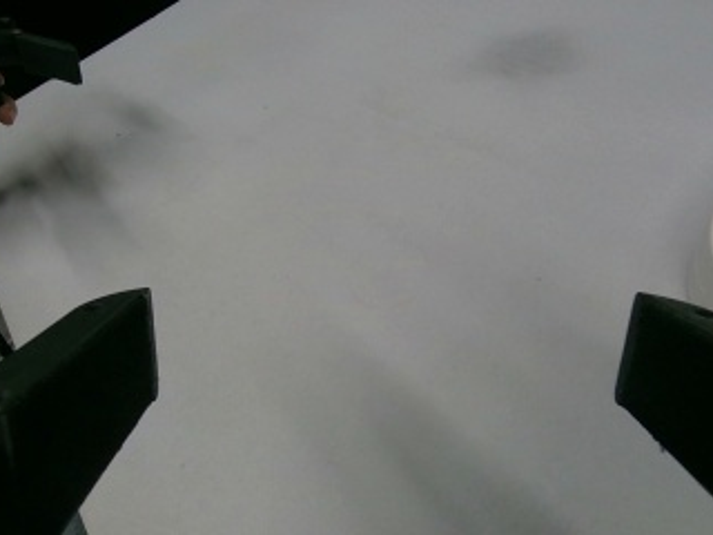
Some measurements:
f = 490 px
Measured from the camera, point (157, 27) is 0.504 m away.
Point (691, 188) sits 0.220 m from the camera.
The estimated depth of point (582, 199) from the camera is 0.232 m.
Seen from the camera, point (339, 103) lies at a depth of 0.332 m.
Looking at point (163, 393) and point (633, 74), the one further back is point (633, 74).
